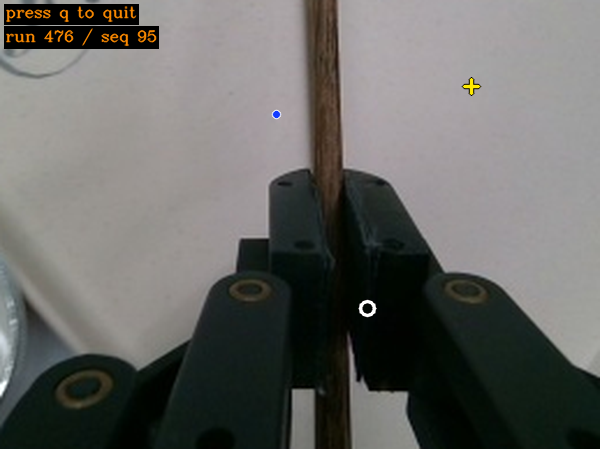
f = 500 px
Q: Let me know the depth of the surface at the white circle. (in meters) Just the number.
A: 0.081
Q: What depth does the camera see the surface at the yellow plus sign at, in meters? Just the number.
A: 0.186
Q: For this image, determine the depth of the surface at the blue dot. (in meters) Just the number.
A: 0.156
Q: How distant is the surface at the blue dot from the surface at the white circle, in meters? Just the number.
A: 0.090
